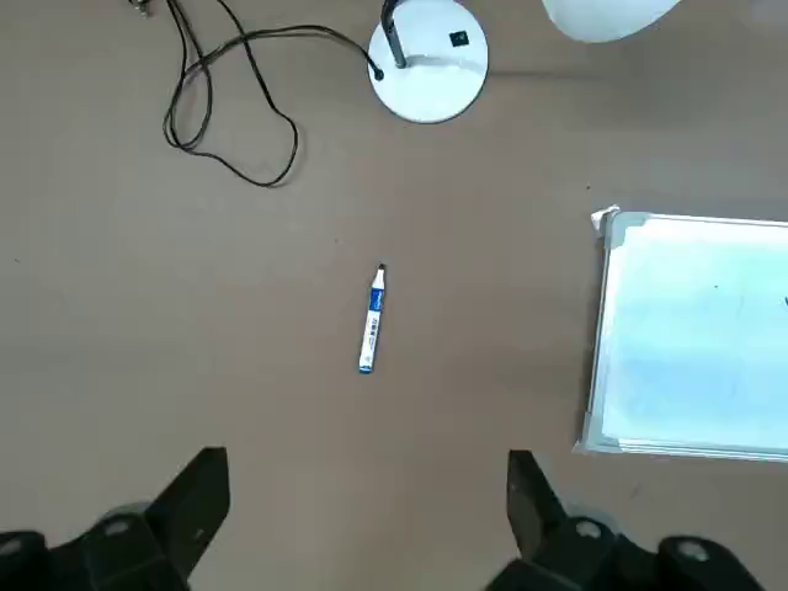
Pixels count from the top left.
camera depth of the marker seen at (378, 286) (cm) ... 58
